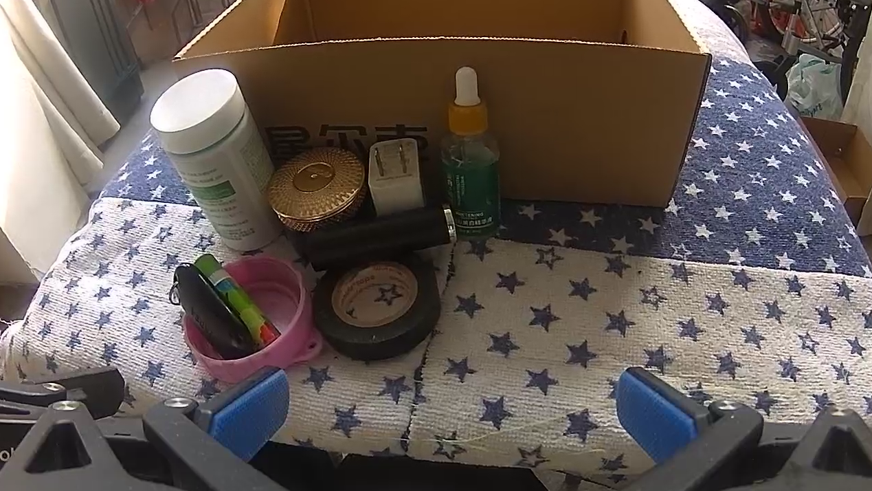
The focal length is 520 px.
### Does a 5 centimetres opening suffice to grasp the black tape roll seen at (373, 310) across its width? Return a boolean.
False

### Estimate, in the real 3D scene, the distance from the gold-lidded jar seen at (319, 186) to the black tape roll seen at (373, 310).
About 7.7 centimetres apart.

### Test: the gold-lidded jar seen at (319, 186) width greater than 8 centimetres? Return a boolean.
False

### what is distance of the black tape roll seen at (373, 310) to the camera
I'd say 28.4 centimetres.

